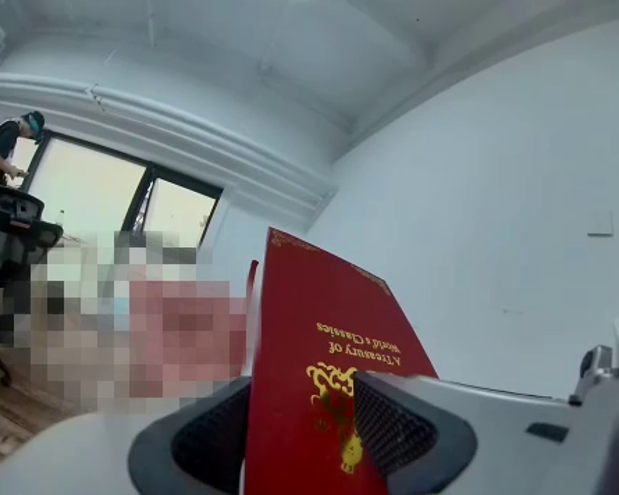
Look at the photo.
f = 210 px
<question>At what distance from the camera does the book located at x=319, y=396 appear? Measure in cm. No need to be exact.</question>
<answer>~9 centimeters.</answer>
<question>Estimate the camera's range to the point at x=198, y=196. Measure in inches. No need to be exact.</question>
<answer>~88 inches.</answer>
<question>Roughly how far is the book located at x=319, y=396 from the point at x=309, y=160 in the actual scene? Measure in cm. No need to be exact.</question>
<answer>~249 centimeters.</answer>
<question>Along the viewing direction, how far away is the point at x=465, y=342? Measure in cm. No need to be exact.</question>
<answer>~60 centimeters.</answer>
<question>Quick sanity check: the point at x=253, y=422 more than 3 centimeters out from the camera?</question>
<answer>Yes.</answer>
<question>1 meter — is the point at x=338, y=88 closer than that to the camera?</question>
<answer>No.</answer>
